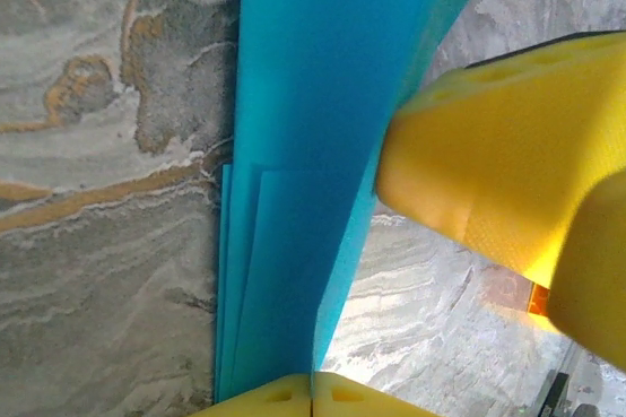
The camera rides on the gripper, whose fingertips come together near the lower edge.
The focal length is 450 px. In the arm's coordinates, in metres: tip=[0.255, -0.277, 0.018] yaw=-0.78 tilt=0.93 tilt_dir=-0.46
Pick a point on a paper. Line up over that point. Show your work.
Paper: at (310, 129)
Spot straight below the gripper: (286, 387)
Error right in the picture ≈ -0.006 m (measured in the arm's xy plane; from this camera angle, the point appears right of the landing spot)
Error up in the picture ≈ 0.054 m
Picture right, in the arm's axes = (cos(yaw), sin(yaw)) = (cos(-0.78), sin(-0.78)) = (0.711, -0.703)
Picture up, in the arm's axes = (-sin(yaw), cos(yaw)) = (0.703, 0.711)
Move = error right × picture right + error up × picture up = -0.006 × (0.711, -0.703) + 0.054 × (0.703, 0.711) = (0.034, 0.043) m
Goal = tip + move = (0.255, -0.277) + (0.034, 0.043) = (0.289, -0.234) m
Distance to move = √(0.034² + 0.043²) = 0.055 m
Lined up before the move (within 0.02 m)? 0.055 ≥ 0.02, so no
